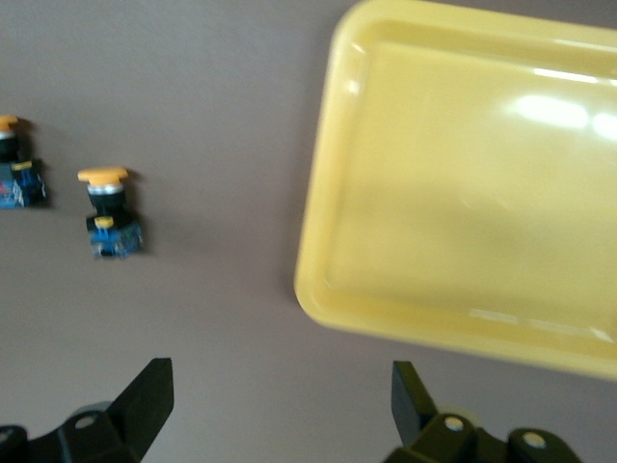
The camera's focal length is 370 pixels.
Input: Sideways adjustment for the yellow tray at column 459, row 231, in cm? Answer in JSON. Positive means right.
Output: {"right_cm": 14.3}
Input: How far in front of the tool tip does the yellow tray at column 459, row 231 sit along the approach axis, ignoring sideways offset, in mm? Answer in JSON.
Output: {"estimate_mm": 170}
